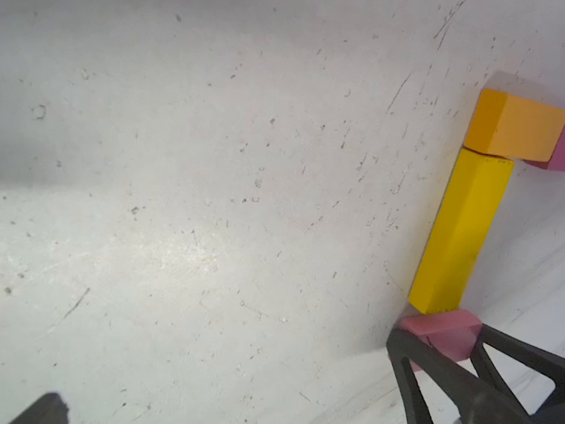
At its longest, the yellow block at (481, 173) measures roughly 89 millimeters.
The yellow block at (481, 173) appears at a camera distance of 210 millimeters.
